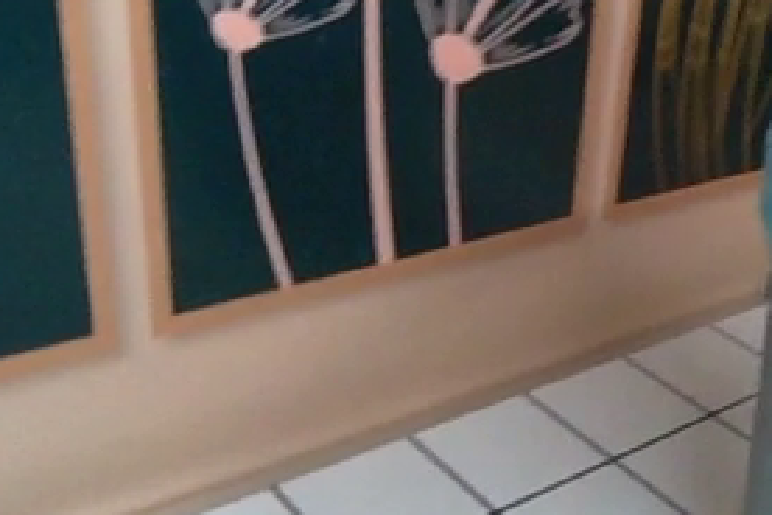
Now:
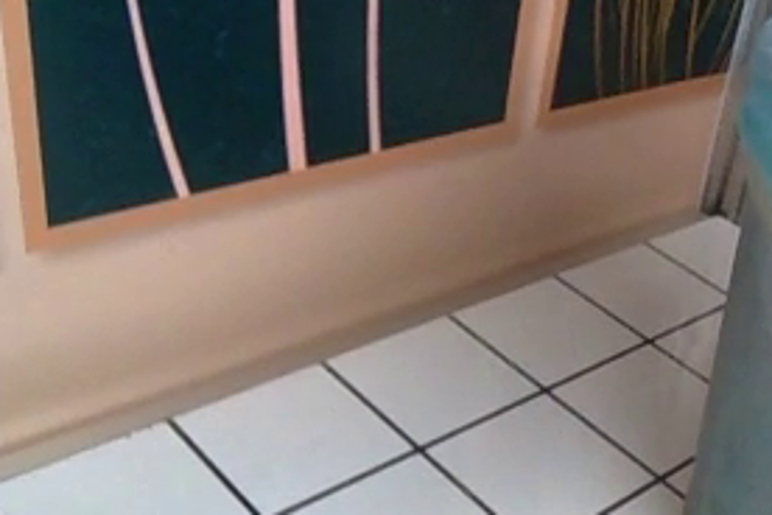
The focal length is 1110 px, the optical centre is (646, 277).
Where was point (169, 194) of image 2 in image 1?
[274, 285]
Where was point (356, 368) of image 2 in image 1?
[440, 441]
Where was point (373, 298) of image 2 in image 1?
[456, 379]
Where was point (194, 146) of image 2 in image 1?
[297, 243]
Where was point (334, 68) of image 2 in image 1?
[417, 171]
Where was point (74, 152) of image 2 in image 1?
[194, 249]
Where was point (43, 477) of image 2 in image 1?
out of view
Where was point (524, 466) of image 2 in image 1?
out of view
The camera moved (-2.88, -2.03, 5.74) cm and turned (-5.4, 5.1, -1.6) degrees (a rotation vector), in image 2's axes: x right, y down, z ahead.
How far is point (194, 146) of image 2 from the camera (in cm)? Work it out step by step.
Same point in image 1: (297, 243)
Lens distortion: small
Without the rotation = (297, 243) rotated by (5.4, -5.1, 1.6) degrees = (184, 123)
Parallax in y = 123 - 146 = -23 px
Pixels from centre = 123 - 277 = -154 px
Depth = (focal length × move down - pixels from centre × move ahead) / parallax = (1110 × (-2.03) - (-154) × 5.74) / (-23) = (-2253.3 - (-883.96)) / (-23) = -1369.34 / (-23) = 59.5 cm
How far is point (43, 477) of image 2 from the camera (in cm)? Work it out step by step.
Same point in image 1: out of view, so can't triangulate
Estimated depth ≈ 56.3 cm
